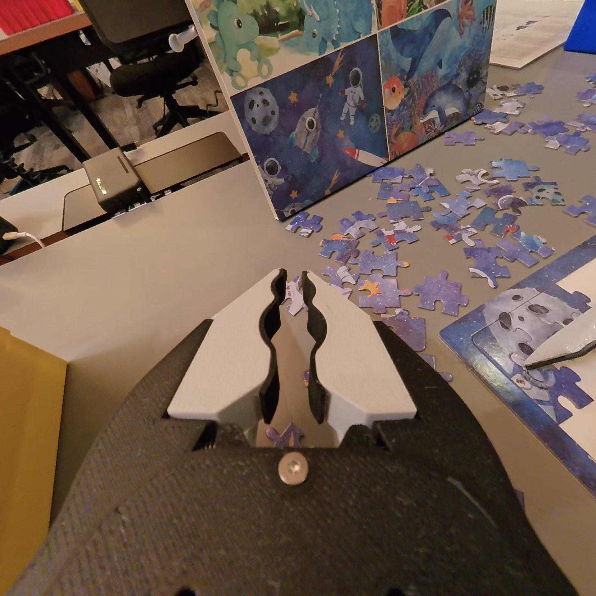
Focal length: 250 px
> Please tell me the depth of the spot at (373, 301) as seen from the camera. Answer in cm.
Roughly 20.2 cm.
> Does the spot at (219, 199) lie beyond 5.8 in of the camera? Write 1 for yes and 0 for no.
1
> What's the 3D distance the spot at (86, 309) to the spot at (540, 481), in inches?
Best guess: 14.4 in.
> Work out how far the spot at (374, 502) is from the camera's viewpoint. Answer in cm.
Roughly 4.6 cm.
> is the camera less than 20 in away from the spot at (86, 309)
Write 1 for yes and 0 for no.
1
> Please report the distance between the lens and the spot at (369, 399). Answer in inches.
The spot at (369, 399) sits about 2.7 in away.
